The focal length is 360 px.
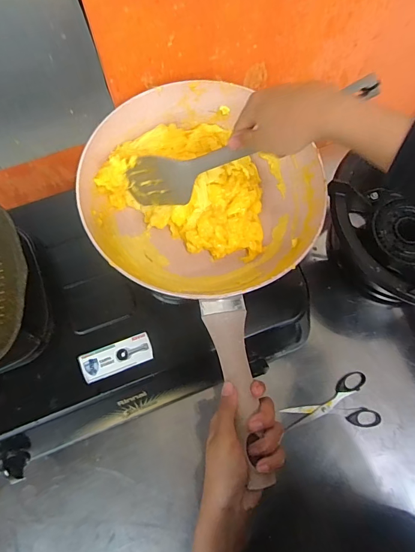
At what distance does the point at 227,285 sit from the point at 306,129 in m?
0.22

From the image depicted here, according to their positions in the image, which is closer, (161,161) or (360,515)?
(161,161)

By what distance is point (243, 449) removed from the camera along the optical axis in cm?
34.1

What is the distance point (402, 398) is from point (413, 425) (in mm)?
42

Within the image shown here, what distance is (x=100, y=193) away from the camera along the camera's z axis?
0.48 m

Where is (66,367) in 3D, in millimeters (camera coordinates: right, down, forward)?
(-191, 124, 489)

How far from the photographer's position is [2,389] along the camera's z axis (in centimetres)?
48.0

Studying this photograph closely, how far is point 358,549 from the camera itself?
0.50 meters

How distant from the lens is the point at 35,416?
1.560ft

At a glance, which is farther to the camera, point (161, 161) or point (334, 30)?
point (334, 30)

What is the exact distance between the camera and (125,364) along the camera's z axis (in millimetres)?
497

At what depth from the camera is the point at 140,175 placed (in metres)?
0.47

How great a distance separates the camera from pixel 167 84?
19.59 inches

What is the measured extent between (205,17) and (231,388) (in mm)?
448

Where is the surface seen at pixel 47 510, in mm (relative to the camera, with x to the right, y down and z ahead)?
(-235, 344, 530)

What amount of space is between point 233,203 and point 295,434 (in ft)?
1.21

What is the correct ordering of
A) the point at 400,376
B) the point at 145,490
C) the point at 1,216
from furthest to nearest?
the point at 400,376 > the point at 145,490 > the point at 1,216

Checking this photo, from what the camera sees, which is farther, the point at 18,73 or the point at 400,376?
the point at 400,376

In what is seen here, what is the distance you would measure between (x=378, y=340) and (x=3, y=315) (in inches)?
22.70

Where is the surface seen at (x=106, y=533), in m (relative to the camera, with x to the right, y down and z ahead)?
(-0.146, 0.372, 0.523)

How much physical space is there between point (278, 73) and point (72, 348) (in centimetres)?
52.5

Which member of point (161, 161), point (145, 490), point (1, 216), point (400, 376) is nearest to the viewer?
point (161, 161)

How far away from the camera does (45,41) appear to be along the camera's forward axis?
48.8 centimetres
